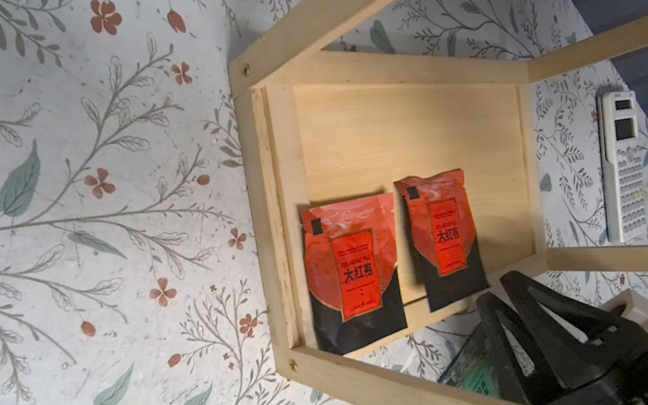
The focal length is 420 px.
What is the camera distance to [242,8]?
0.877ft

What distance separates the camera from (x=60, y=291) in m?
0.179

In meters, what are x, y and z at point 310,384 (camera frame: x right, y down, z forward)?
(-0.008, 0.098, 0.231)

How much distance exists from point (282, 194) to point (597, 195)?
0.483 metres

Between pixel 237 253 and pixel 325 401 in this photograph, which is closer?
pixel 237 253

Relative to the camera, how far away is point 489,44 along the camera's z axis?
0.448 m

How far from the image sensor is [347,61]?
0.942ft

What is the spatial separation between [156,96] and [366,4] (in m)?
0.117

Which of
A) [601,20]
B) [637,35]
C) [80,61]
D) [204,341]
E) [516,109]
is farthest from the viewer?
[601,20]

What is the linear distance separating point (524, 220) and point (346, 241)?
8.72 inches

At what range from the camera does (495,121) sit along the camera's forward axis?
401 millimetres

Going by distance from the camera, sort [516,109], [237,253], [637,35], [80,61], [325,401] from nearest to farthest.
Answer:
[80,61] < [237,253] < [325,401] < [637,35] < [516,109]

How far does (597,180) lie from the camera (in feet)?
1.916

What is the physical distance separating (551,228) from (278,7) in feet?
1.229

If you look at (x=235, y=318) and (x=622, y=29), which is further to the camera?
(x=622, y=29)

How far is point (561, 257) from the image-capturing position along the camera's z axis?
16.89 inches

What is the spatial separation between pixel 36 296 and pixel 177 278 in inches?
2.80

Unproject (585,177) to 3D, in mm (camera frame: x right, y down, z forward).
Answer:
(294, -20, 563)

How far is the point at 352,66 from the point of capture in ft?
0.952

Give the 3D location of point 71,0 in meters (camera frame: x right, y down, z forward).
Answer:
(-0.125, -0.093, 0.201)

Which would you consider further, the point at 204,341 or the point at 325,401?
the point at 325,401

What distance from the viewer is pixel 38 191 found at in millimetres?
179

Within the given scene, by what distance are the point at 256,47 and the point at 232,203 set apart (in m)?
0.080
